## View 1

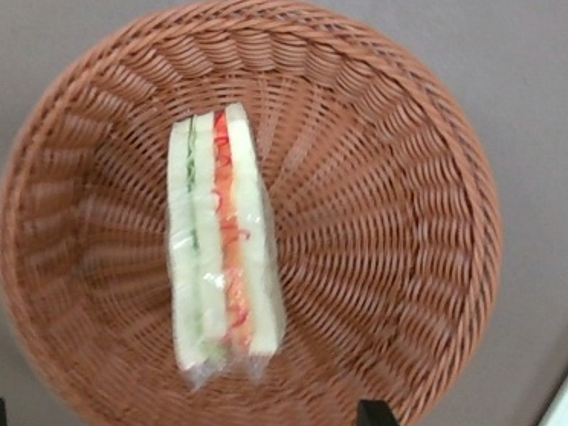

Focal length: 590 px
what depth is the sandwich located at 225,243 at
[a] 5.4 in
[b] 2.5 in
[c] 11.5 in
[c] 11.5 in
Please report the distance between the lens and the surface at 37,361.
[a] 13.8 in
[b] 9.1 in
[a] 13.8 in
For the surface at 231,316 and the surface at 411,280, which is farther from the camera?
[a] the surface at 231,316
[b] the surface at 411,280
[b] the surface at 411,280
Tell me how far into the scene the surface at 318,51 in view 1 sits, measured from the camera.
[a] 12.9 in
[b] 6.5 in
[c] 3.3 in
[a] 12.9 in
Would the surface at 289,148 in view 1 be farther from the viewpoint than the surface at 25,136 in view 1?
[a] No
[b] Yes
[b] Yes
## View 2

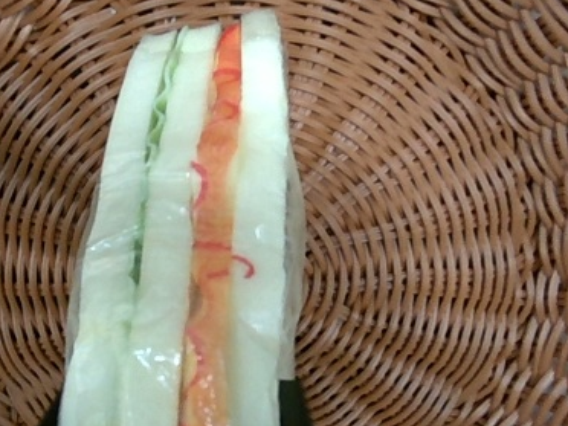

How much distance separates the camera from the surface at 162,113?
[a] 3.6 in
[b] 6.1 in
[b] 6.1 in
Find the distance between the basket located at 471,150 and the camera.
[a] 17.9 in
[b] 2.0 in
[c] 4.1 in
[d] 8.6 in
[d] 8.6 in
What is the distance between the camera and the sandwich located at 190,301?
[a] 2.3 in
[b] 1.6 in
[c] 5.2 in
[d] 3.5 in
[c] 5.2 in
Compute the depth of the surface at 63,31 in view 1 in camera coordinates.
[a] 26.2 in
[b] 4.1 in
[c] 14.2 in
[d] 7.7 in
[c] 14.2 in
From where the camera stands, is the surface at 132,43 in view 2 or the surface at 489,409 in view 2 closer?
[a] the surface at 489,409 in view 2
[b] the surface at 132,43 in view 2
[b] the surface at 132,43 in view 2
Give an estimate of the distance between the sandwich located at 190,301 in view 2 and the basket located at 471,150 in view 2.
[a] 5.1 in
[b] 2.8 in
[a] 5.1 in
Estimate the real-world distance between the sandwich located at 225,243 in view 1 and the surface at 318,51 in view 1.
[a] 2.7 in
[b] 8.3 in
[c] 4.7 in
[c] 4.7 in
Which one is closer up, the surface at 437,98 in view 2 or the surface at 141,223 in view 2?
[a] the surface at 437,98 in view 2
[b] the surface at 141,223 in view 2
[b] the surface at 141,223 in view 2
